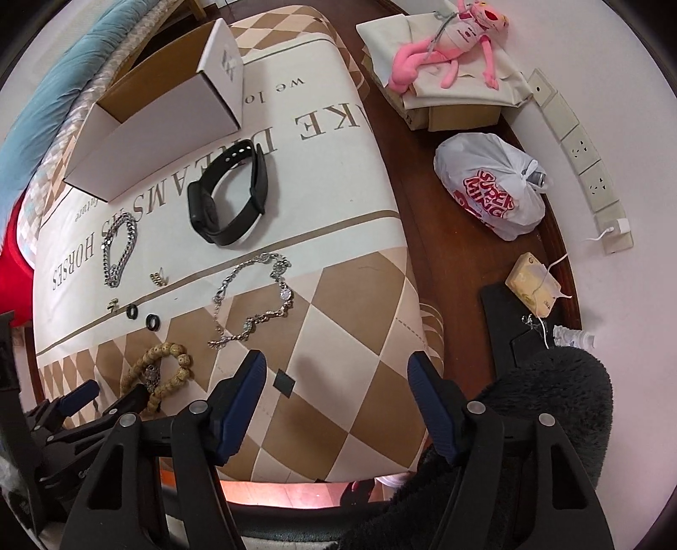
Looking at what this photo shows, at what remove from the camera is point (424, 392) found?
0.298 ft

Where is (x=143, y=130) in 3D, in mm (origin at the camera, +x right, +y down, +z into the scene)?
(-148, -121, 131)

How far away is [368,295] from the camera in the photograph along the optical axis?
0.496 ft

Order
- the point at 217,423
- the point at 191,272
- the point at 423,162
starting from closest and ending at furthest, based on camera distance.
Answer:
the point at 217,423, the point at 191,272, the point at 423,162

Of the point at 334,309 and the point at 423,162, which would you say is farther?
the point at 423,162

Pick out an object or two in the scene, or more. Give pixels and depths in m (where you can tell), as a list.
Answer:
- thin silver chain [258, 296]
- white box [157, 110]: 0.120 m

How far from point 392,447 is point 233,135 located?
0.851ft

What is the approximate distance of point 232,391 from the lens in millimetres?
82

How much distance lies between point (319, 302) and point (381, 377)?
0.06m

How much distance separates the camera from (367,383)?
0.15 m

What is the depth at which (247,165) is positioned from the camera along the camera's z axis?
17.2cm

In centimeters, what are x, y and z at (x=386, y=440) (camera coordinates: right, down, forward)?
(3.1, 9.5, 14.0)

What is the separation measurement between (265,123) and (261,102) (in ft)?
0.10

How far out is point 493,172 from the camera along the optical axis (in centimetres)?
42.2

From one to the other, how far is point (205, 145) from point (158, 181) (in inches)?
2.22

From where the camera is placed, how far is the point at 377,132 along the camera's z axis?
25.12 inches

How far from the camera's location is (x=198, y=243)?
16.8 cm

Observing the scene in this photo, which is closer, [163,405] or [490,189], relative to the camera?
[163,405]
